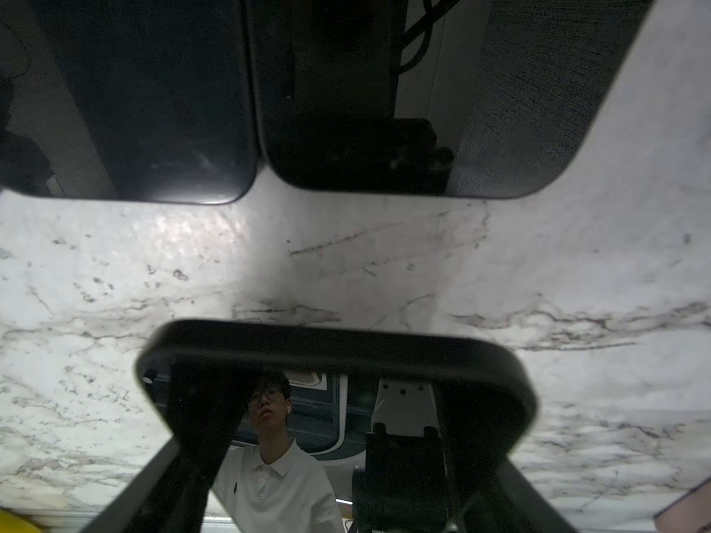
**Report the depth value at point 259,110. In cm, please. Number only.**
6.0

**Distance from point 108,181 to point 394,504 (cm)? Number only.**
12.0

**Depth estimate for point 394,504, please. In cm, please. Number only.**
9.9

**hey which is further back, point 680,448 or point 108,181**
point 680,448

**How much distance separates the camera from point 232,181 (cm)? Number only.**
6.9

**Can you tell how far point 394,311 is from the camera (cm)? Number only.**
10.6

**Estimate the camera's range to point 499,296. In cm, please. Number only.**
10.4

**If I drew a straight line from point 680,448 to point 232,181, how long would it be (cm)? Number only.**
24.1

